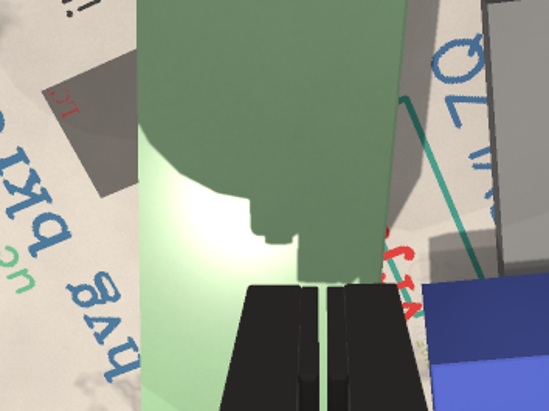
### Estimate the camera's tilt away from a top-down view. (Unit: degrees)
22

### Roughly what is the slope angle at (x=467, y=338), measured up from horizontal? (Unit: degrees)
75

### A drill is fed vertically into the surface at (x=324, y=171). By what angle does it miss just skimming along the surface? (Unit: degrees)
90

